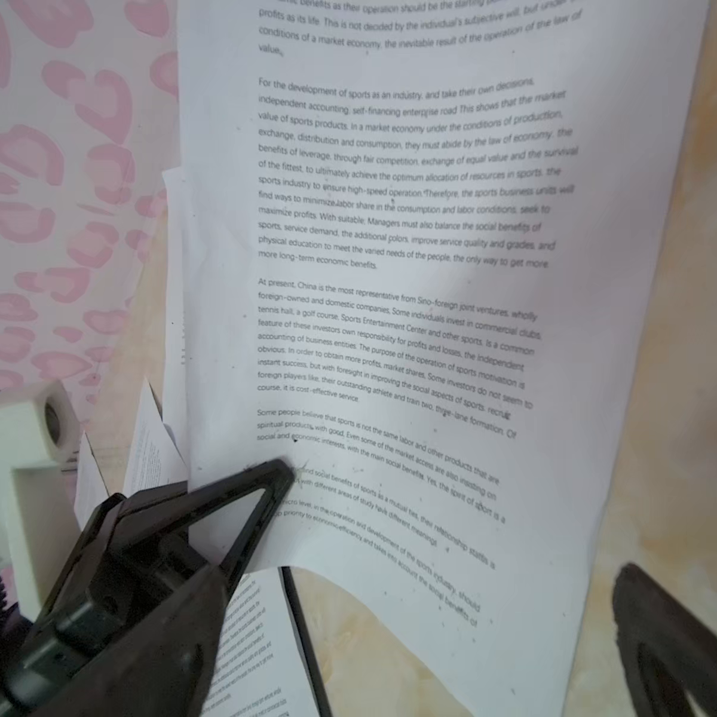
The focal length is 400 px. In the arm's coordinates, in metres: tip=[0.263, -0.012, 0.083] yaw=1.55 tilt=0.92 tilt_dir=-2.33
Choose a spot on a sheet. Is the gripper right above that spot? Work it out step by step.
Sheet: at (429, 155)
Spot straight below the gripper: (551, 521)
Gap right in the picture ≈ -0.052 m
Gap up in the picture ≈ 0.151 m
Picture right, in the arm's axes = (cos(yaw), sin(yaw)) = (cos(1.55), sin(1.55)) = (0.021, 1.000)
Picture up, in the arm's axes = (-sin(yaw), cos(yaw)) = (-1.000, 0.021)
Move = gap right × picture right + gap up × picture up = -0.052 × (0.021, 1.000) + 0.151 × (-1.000, 0.021) = (-0.152, -0.049) m
New position = tip + move = (0.263, -0.012) + (-0.152, -0.049) = (0.111, -0.061) m
Distance to move = √((-0.152)² + (-0.049)²) = 0.160 m
Lined up (within 0.02 m)? 0.160 ≥ 0.02, so no
